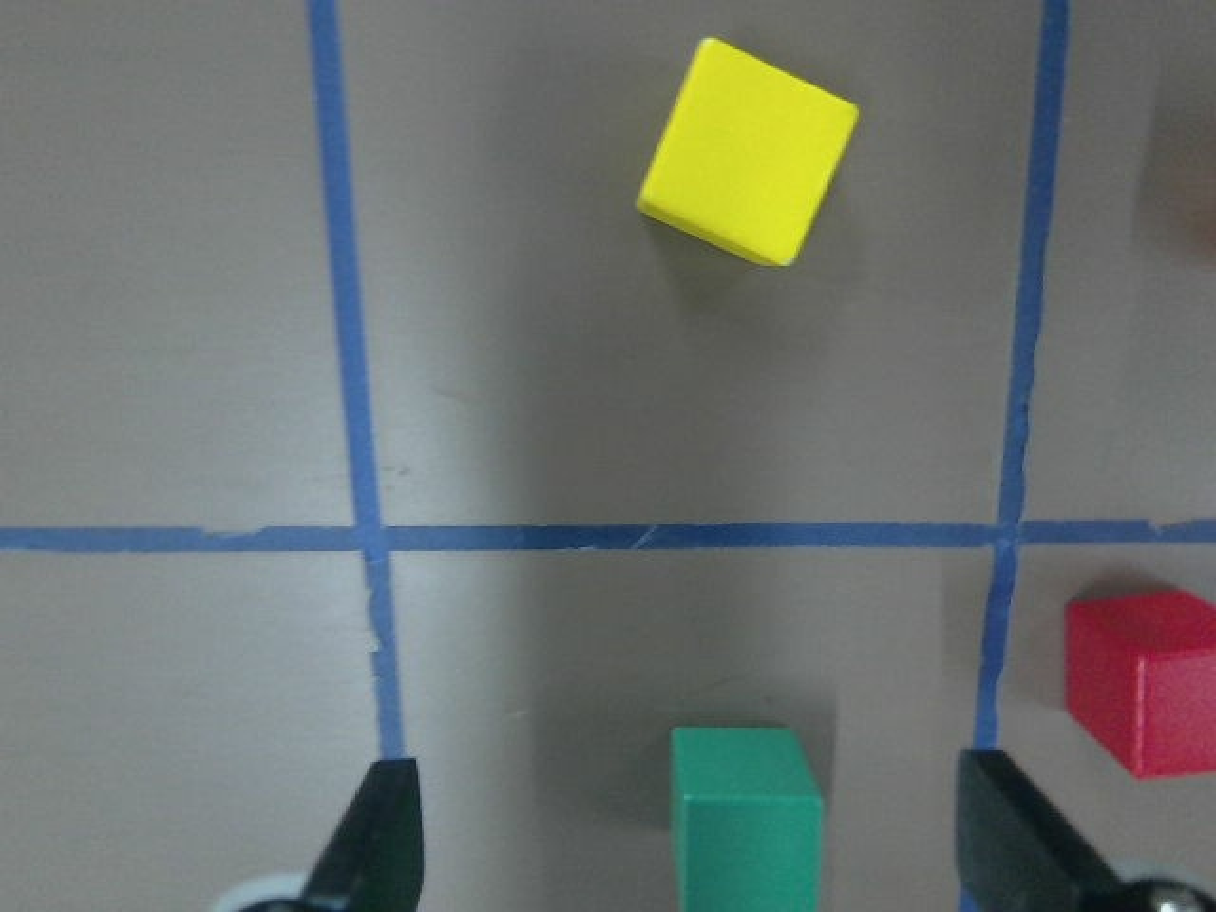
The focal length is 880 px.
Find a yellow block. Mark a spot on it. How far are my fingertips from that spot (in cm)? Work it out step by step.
Where the fingertips would meet: pixel (681, 775), depth ≈ 16.0 cm
Yellow block: pixel (753, 141), depth ≈ 25.7 cm
Forward = object depth - fingertip depth = 25.7 - 16.0 = 9.7 cm
Right of the fingertips ≈ 2.9 cm
Down from the fingertips ≈ -15.0 cm
Total distance = sqrt(forward^2 + right^2 + down^2) = sqrt(9.7^2 + 2.9^2 + (-15.0)^2) = 18.1 cm
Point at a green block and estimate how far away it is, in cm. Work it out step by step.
Position in the image: (745, 793)
Opposite edges: (673, 819), (821, 819)
Size in the image = 821 - 673 = 148 px
True size ≈ 5.2 cm
Distance = focal length * true size / size in the image = 880 * 5.2 / 148 = 30.9 cm
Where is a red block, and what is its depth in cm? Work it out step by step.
Position in the image: (1142, 650)
Opposite edges: (1140, 595), (1140, 778)
Size in the image = 778 - 595 = 183 px
True size ≈ 6.9 cm
Distance = focal length * true size / size in the image = 880 * 6.9 / 183 = 33.2 cm
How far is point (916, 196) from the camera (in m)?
0.308
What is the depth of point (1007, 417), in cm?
32.7
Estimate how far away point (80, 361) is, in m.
0.318
